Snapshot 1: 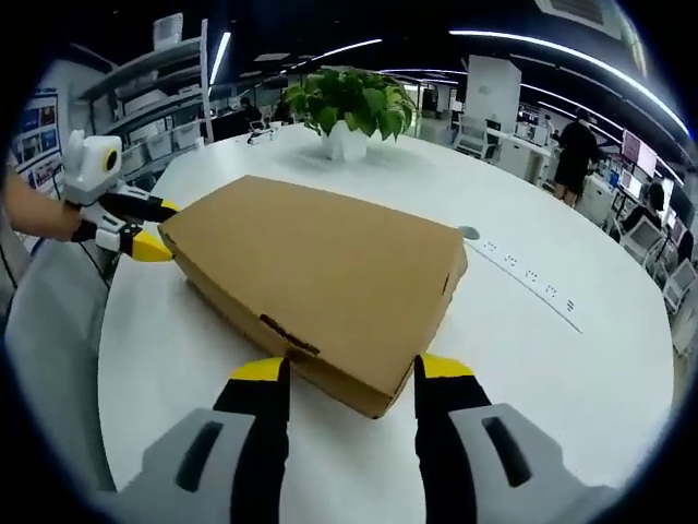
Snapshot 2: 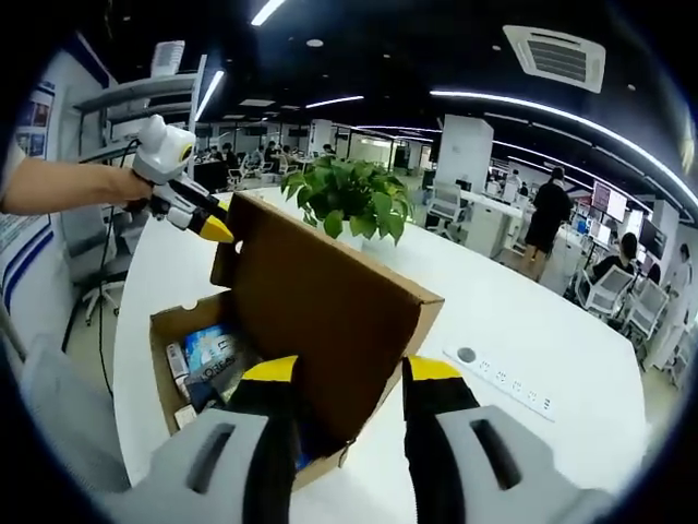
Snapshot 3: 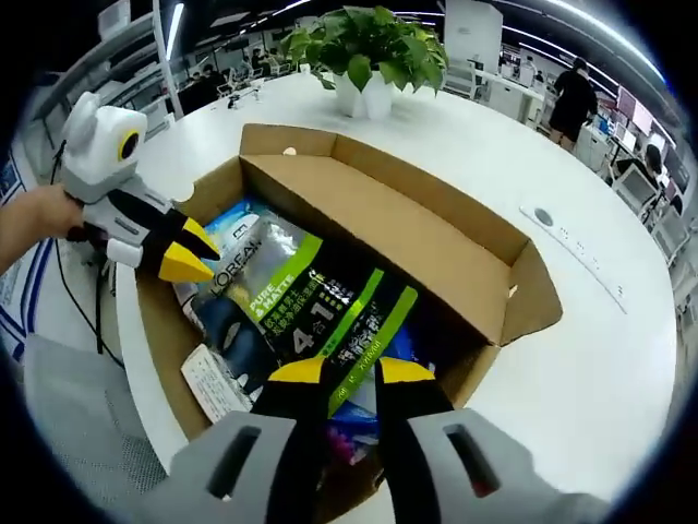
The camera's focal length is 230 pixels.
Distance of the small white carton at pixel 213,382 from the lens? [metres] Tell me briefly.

0.109 m from the camera.

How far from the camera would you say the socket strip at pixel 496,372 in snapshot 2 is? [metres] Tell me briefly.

0.329 m.

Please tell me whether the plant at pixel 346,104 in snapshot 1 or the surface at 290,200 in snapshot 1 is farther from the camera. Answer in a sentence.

The plant at pixel 346,104 in snapshot 1 is further away.

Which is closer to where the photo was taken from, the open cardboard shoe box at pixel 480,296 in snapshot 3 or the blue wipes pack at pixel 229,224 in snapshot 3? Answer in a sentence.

The open cardboard shoe box is closer.

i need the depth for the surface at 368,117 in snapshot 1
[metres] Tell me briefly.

Estimated at 0.514 m.

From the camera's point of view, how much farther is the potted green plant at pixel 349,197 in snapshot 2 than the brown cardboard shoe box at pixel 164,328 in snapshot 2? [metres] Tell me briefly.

Something like 0.296 m.

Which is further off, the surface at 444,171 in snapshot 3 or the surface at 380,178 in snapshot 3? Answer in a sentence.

I'd go with the surface at 444,171 in snapshot 3.

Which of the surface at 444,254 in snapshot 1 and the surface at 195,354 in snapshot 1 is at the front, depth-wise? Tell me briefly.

The surface at 444,254 in snapshot 1.

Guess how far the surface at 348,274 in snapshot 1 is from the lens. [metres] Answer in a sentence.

That's 0.138 m.

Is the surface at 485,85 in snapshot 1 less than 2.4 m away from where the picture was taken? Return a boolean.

False

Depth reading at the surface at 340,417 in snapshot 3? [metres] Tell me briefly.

Around 0.106 m.

